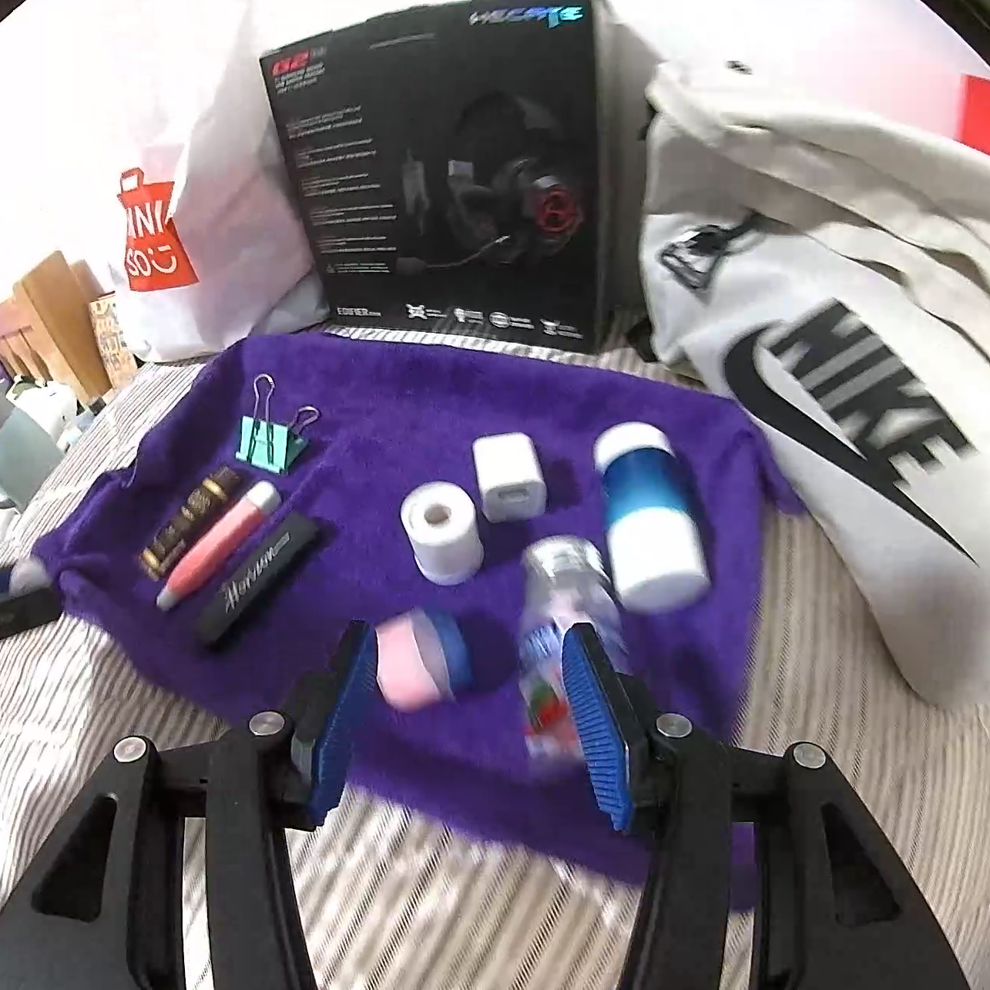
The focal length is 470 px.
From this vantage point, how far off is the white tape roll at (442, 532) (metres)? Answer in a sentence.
From the lens, the white tape roll at (442, 532) is about 0.18 metres away.
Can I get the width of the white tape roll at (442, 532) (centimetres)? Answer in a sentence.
Measured across, the white tape roll at (442, 532) comes to 3 centimetres.
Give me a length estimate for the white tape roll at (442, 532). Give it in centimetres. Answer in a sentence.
Tip to tip, the white tape roll at (442, 532) measures about 4 centimetres.
